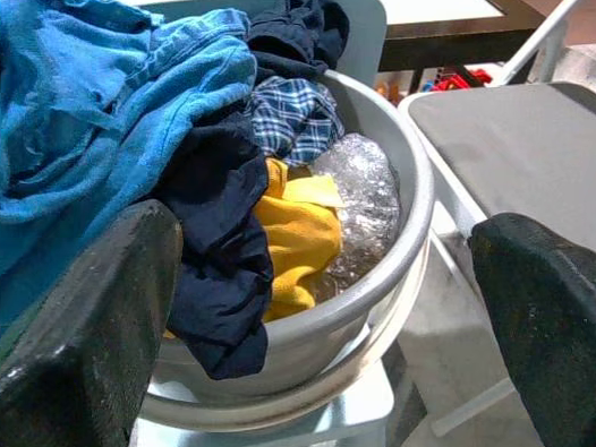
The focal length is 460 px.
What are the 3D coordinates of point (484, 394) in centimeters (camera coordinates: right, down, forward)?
(31.0, 28.5, 77.0)

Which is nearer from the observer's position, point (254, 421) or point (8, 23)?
point (8, 23)

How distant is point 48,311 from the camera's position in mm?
64

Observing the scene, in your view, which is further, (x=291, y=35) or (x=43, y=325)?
(x=291, y=35)

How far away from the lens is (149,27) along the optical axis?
29.6 cm

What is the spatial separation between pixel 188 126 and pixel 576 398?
0.219 metres

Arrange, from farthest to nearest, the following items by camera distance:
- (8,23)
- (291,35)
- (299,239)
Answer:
(291,35), (299,239), (8,23)

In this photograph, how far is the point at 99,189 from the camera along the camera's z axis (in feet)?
0.782

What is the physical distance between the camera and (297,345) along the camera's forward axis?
0.275m

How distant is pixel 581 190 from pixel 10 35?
67.3 cm

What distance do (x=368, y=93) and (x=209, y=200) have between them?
25.7cm

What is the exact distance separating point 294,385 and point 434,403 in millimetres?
615

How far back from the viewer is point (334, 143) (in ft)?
1.300

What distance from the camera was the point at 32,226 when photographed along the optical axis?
0.236 m

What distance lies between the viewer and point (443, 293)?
103.0 cm

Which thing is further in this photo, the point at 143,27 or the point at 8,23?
the point at 143,27

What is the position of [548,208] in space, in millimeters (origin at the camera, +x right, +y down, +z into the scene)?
(328, -19, 601)

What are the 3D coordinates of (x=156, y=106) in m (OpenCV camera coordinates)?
(-0.081, -0.067, 0.260)

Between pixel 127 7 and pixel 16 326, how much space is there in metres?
0.278

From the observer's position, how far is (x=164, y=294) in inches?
3.72

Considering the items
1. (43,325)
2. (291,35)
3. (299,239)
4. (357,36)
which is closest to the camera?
(43,325)

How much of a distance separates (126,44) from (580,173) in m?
0.639

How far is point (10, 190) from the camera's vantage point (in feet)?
0.726
